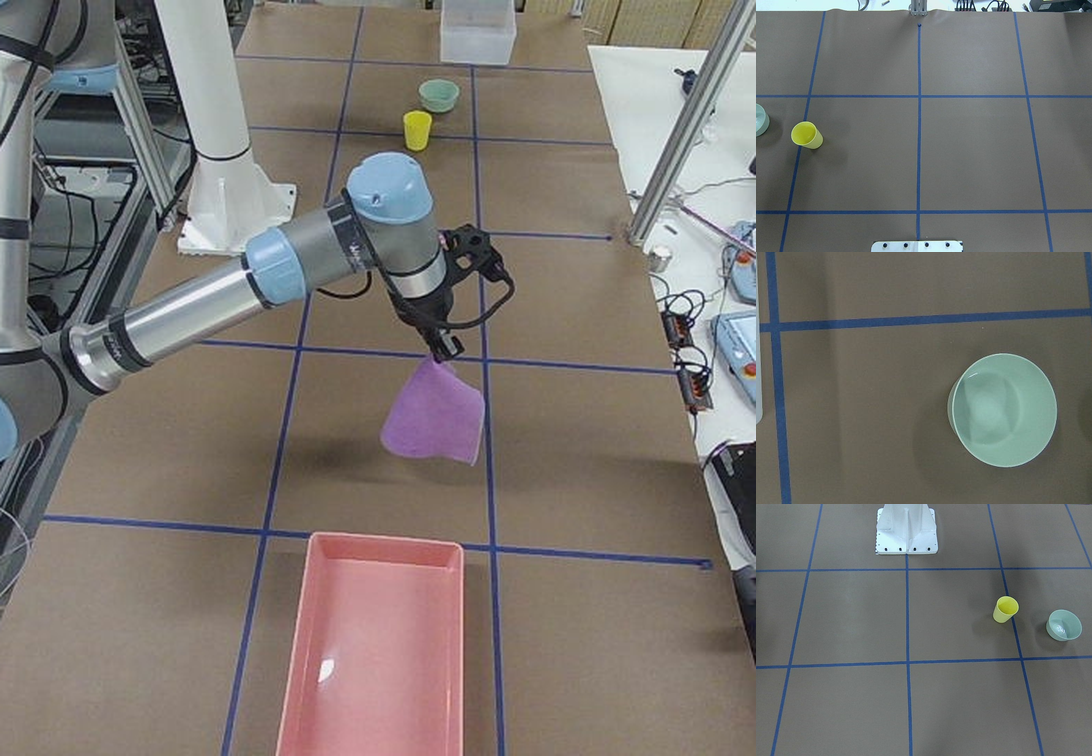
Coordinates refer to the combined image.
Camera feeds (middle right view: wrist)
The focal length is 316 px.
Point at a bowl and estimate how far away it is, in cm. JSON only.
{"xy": [1003, 410], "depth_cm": 37.6}
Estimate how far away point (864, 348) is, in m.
0.358
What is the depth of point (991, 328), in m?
0.382
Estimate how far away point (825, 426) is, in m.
0.346
